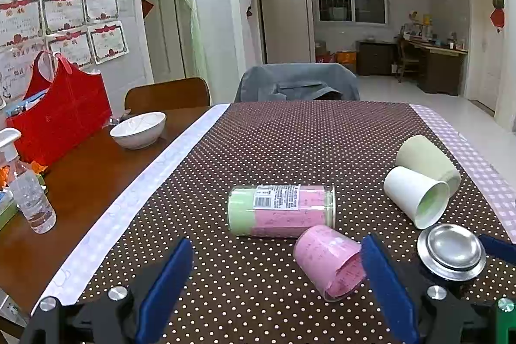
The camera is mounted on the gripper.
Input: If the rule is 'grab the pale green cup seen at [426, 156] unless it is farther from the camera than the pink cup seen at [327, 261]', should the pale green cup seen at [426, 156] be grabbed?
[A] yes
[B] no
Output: [B]
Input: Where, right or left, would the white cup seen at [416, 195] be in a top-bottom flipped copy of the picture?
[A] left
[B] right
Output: [B]
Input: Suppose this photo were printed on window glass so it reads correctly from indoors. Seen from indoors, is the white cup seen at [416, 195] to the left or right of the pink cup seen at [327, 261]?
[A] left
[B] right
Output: [B]
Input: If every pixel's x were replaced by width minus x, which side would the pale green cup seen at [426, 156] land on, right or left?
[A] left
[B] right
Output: [A]
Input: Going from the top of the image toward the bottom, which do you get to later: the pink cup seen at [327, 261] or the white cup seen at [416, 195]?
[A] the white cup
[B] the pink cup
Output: [B]
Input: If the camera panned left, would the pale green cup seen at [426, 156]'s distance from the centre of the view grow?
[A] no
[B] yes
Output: [B]
